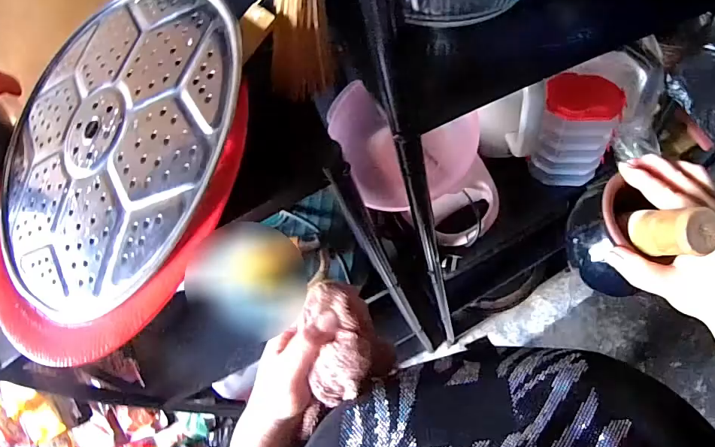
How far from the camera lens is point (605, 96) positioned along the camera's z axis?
55.6 cm

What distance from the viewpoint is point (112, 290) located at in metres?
0.294

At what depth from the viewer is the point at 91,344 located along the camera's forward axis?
0.273 metres

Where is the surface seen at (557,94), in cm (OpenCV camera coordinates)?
(26.8, -17.8, 57.1)

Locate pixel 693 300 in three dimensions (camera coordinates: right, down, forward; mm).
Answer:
(244, 61, 273)

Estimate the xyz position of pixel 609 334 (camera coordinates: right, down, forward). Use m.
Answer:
(0.798, 0.373, 1.306)

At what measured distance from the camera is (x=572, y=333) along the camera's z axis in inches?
51.99

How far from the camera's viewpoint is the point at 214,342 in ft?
2.359

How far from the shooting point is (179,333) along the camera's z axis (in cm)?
74.6

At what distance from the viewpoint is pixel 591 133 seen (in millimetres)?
606

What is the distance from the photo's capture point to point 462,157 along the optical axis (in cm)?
59.4

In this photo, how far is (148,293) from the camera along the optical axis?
28.0 centimetres
